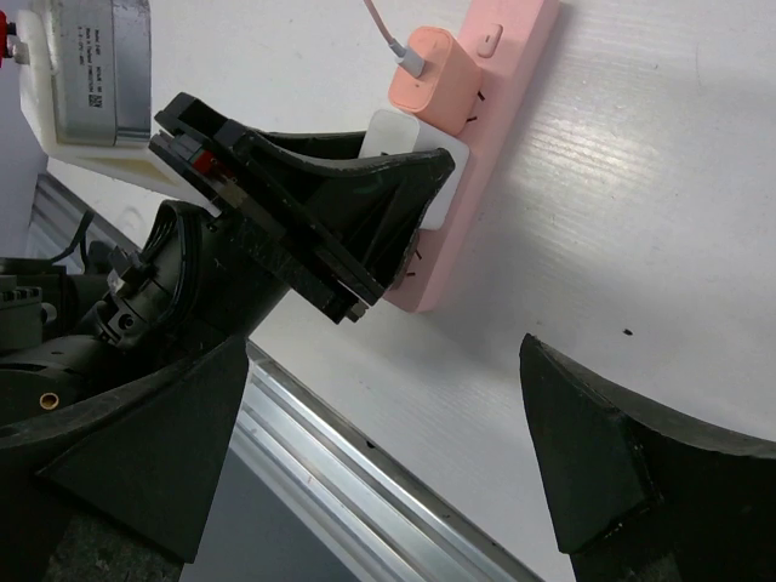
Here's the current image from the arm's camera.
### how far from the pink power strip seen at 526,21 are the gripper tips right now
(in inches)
8.2

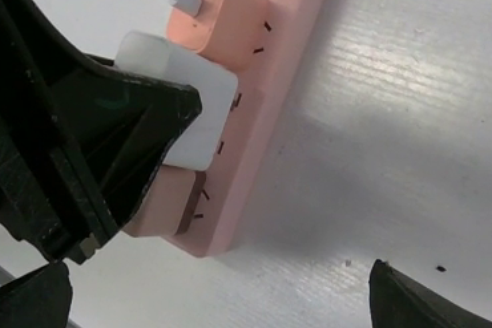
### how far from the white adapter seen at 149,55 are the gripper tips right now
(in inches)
4.7

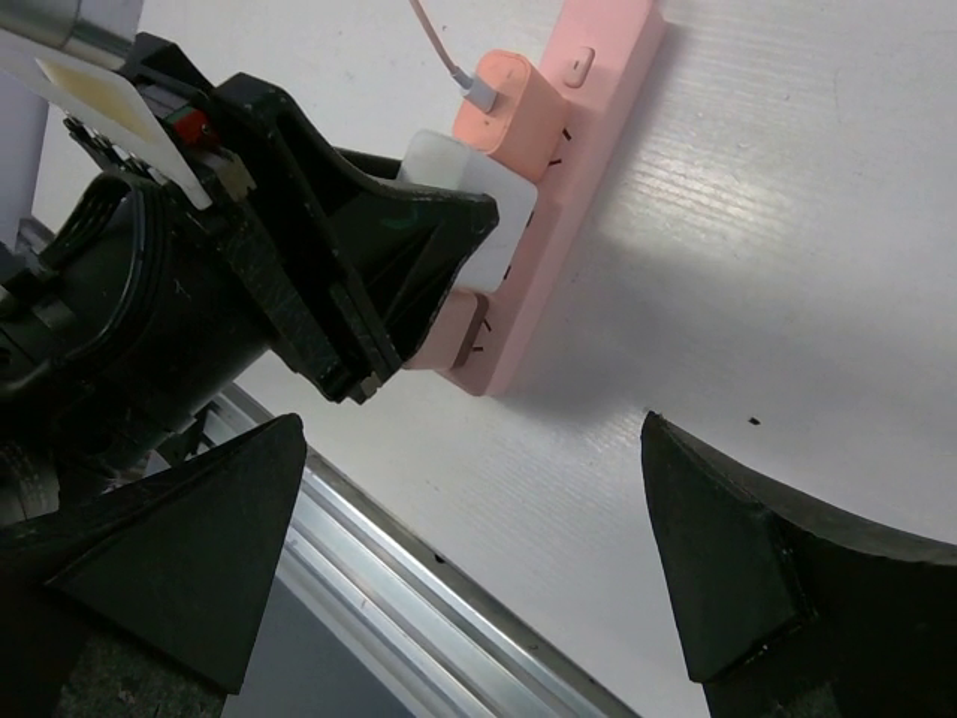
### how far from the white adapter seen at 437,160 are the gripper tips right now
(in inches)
4.7

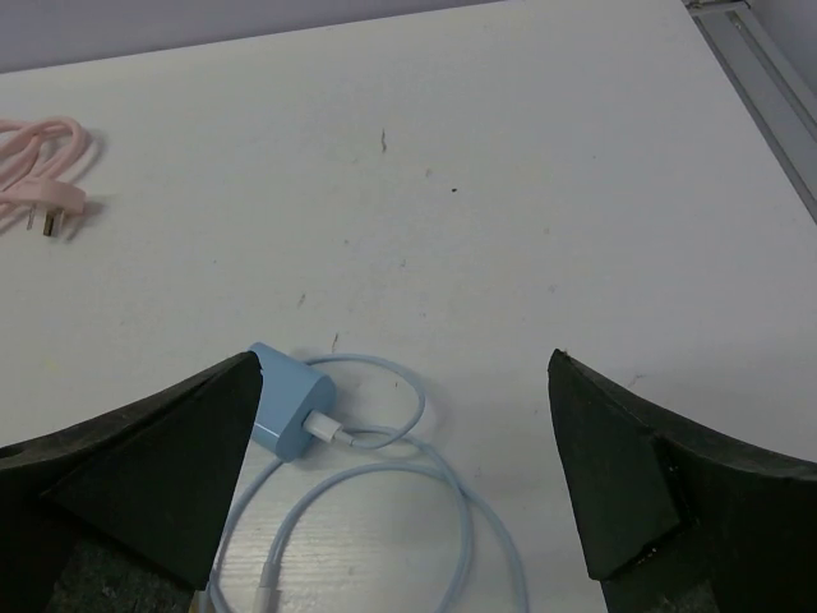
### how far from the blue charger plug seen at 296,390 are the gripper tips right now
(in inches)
3.7

